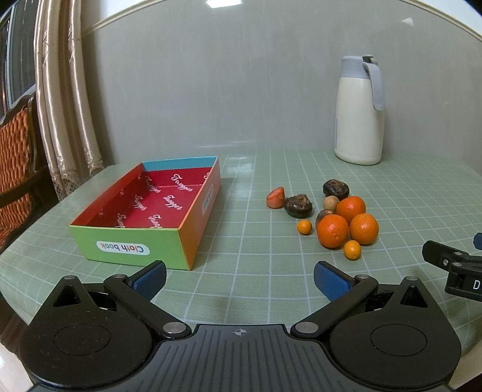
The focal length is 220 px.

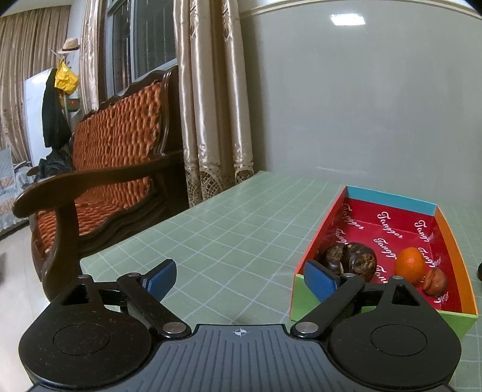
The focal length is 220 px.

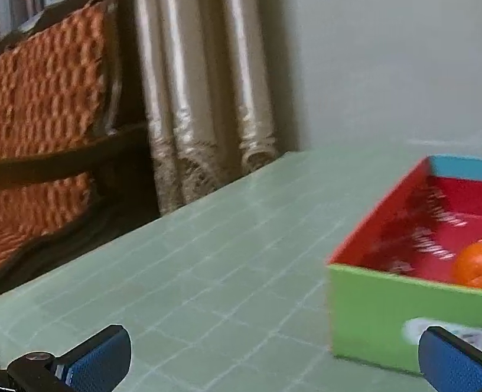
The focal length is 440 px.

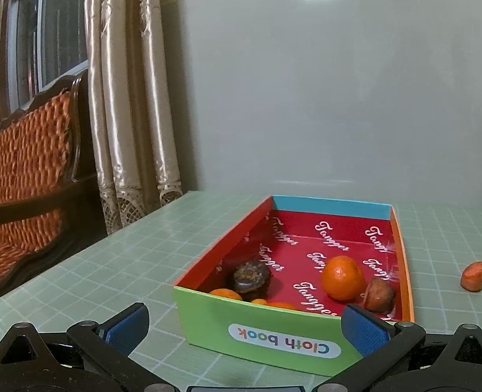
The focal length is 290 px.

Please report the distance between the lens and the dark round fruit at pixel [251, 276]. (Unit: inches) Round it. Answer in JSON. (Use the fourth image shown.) {"answer_in": 11}
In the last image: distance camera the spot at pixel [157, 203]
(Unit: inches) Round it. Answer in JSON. {"answer_in": 31}
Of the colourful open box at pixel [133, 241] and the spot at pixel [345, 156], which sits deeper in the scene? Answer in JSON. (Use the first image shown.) {"answer": "spot at pixel [345, 156]"}
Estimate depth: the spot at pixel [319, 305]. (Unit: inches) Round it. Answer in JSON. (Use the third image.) {"answer_in": 11}
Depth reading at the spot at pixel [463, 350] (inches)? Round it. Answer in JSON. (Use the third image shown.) {"answer_in": 4}
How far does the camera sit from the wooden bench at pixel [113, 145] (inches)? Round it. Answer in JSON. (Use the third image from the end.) {"answer_in": 38}
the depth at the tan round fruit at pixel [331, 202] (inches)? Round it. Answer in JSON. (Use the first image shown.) {"answer_in": 12}
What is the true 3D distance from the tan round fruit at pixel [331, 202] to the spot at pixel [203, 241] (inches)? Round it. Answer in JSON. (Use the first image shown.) {"answer_in": 7}
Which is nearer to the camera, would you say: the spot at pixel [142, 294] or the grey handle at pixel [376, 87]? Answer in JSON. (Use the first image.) {"answer": "spot at pixel [142, 294]"}
